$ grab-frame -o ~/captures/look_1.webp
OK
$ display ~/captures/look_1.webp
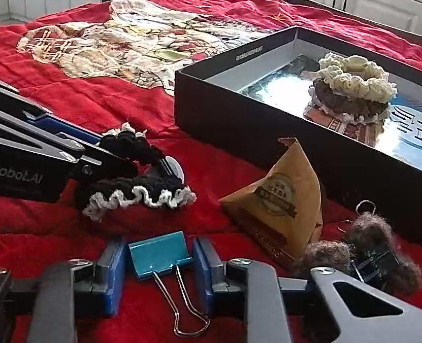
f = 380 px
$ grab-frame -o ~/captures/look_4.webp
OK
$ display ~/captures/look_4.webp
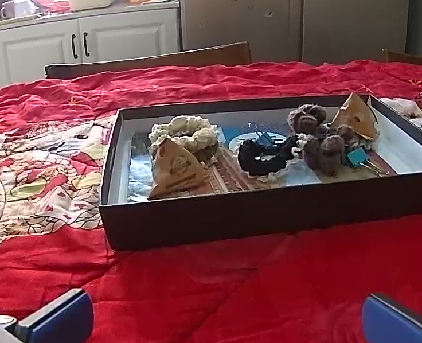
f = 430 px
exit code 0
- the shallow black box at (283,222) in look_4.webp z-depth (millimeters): 329
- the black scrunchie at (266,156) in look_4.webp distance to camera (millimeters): 427
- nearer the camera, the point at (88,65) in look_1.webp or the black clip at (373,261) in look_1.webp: black clip at (373,261) in look_1.webp
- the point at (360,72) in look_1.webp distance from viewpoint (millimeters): 308
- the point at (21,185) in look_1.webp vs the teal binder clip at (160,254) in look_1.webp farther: teal binder clip at (160,254) in look_1.webp
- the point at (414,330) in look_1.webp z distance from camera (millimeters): 63
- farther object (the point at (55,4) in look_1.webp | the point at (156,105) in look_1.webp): point at (55,4) in look_1.webp
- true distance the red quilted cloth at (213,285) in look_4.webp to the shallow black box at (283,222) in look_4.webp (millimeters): 81
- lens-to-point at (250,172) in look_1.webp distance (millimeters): 230
